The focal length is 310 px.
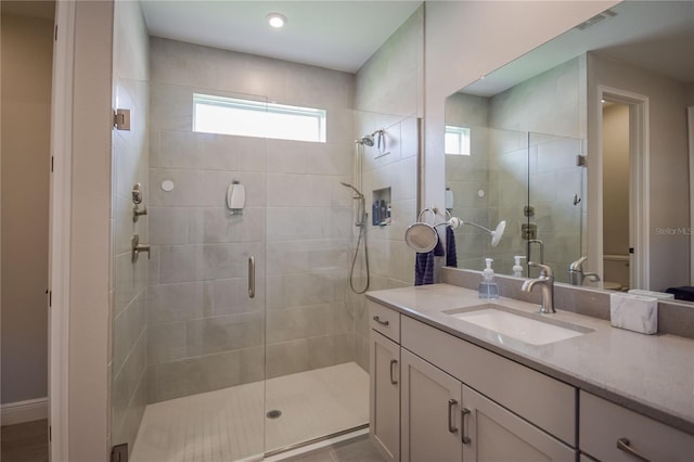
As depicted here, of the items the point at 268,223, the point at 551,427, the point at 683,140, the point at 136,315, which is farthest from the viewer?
the point at 268,223

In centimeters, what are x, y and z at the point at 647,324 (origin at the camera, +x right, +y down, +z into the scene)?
(96, 30, 100)

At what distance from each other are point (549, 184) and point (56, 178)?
2.19 meters

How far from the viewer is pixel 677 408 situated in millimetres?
600

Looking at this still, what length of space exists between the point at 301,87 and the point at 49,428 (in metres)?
2.80

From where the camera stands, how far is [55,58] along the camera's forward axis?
1.34 metres

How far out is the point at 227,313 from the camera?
2381mm

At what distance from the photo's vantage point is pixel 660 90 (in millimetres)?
1076

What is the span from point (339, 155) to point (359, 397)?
6.43 ft

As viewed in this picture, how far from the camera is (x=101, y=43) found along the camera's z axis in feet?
4.56

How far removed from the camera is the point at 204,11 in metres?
2.17

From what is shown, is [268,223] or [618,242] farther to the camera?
[268,223]

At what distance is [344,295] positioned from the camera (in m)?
2.79

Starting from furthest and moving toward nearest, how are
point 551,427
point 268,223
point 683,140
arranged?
1. point 268,223
2. point 683,140
3. point 551,427

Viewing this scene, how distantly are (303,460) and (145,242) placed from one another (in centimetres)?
166

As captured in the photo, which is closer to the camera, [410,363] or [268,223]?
[410,363]

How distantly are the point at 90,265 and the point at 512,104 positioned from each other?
85.6 inches

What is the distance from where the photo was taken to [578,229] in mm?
1330

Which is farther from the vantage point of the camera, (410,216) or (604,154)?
(410,216)

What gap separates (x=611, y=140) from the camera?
1.20 meters

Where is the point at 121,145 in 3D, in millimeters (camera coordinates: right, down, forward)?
(-1142, -432, 1583)

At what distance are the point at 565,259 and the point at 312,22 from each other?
2261 mm

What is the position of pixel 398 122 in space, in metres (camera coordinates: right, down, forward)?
(0.39, -0.83, 2.36)
